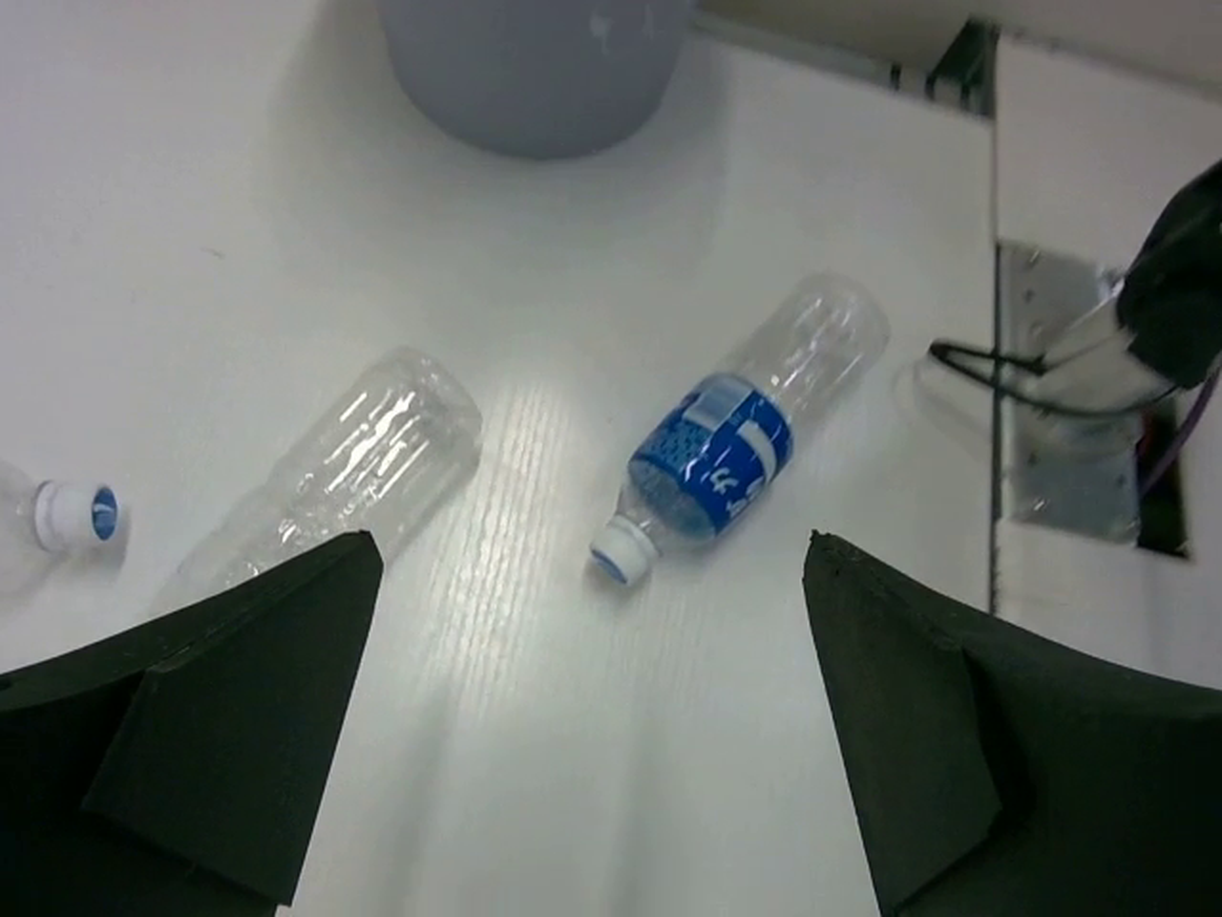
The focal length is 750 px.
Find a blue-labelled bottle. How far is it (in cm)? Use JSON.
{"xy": [732, 434], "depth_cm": 37.1}
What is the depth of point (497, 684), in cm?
37.3
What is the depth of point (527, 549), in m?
0.398
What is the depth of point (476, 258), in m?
0.450
